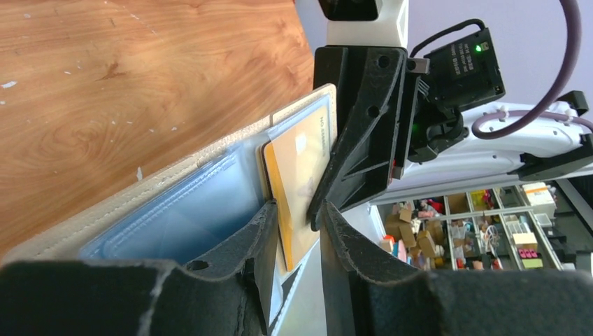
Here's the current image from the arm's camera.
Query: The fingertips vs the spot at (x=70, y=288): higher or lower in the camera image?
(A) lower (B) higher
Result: B
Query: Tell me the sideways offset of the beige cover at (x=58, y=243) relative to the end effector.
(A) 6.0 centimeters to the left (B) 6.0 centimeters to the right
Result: A
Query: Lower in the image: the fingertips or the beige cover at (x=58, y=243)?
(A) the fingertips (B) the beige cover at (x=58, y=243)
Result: B
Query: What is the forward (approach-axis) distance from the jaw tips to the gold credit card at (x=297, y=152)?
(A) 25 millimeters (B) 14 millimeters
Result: A
